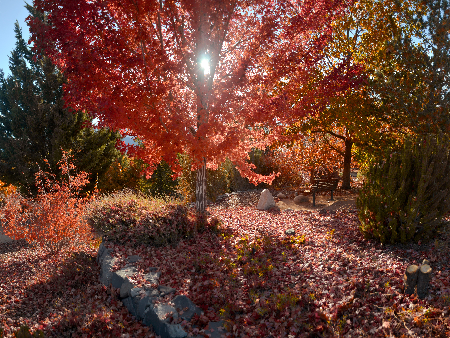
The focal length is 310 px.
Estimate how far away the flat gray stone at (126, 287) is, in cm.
462.1
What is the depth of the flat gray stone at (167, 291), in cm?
443.4
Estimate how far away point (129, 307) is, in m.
4.41
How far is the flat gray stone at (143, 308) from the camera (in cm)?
413.3
